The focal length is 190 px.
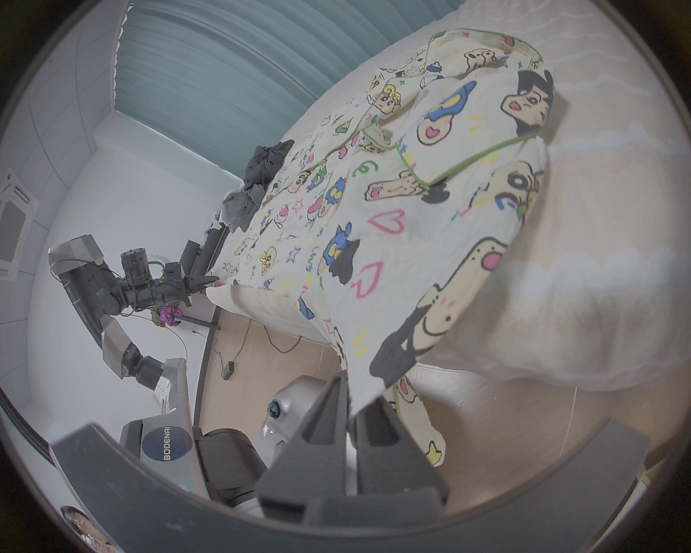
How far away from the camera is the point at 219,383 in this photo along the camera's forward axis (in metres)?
1.48

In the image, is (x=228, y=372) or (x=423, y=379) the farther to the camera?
(x=228, y=372)

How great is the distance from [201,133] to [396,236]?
2.79 meters

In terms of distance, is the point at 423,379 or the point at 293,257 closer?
the point at 293,257

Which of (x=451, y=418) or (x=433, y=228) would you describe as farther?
(x=451, y=418)

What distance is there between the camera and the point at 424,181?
0.11m

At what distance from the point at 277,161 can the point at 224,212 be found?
367mm

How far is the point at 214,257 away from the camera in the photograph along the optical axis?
207.7 centimetres

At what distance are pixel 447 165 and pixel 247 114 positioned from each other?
7.444 feet

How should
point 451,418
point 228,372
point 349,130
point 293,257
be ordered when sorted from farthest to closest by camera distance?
point 228,372
point 451,418
point 349,130
point 293,257

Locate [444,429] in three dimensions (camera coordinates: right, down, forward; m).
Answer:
(0.244, 0.377, 0.344)

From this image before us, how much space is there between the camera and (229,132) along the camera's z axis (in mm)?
1563

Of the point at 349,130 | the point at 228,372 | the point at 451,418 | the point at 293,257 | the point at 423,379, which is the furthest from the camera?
the point at 228,372

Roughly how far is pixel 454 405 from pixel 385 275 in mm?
487

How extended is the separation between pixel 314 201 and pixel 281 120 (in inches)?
78.04

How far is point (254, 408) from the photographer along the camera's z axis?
0.93 meters

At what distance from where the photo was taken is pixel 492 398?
30.8cm

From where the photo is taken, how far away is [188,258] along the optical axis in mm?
1895

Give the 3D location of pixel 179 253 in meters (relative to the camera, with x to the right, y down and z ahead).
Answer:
(-2.071, -0.276, 1.843)

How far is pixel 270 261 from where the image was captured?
0.26 m

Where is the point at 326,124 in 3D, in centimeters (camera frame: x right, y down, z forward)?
(-4.4, -36.2, 36.8)

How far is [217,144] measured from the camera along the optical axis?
5.563 ft

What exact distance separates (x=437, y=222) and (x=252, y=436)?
139.1cm
